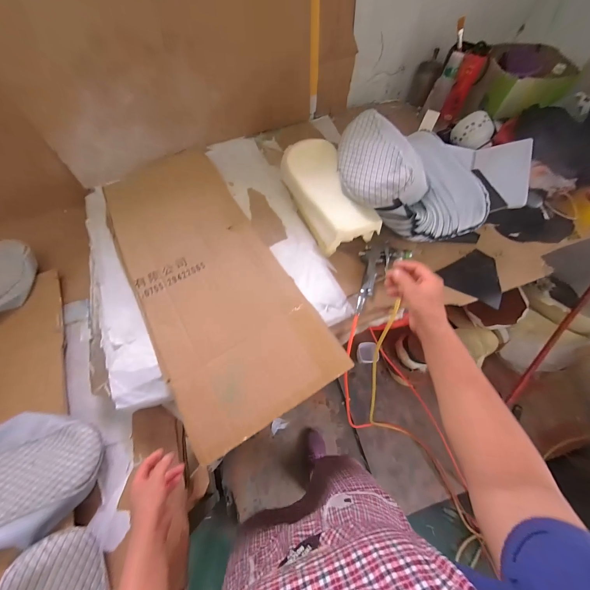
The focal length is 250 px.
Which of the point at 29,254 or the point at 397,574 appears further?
the point at 29,254

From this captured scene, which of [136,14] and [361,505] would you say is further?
[136,14]

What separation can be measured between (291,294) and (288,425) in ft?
2.669

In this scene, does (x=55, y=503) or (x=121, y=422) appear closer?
(x=55, y=503)

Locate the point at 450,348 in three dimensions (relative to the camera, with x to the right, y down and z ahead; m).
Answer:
(0.228, 0.079, 0.367)

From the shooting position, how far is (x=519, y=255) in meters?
0.666

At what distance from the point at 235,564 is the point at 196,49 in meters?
1.282

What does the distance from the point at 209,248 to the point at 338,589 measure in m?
0.673

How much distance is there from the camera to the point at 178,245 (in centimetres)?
69.9

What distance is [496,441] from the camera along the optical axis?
0.313 metres

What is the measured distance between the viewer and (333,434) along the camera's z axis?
3.830 ft

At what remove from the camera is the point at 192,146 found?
2.873 feet

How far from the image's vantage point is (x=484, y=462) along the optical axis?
31.4 cm

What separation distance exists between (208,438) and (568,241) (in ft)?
3.567

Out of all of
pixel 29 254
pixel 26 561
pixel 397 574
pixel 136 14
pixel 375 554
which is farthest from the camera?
pixel 29 254

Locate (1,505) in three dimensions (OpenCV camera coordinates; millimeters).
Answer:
(-595, 427, 507)

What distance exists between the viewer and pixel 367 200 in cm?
57.5

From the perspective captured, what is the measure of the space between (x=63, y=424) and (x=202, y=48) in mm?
1030

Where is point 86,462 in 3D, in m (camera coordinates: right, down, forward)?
(-0.449, 0.360, 0.538)

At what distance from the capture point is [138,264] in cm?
67.5

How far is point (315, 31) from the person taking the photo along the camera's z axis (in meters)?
0.729

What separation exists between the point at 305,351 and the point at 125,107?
2.921 feet

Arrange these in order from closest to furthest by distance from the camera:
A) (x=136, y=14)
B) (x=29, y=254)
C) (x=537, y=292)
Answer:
(x=136, y=14) → (x=29, y=254) → (x=537, y=292)
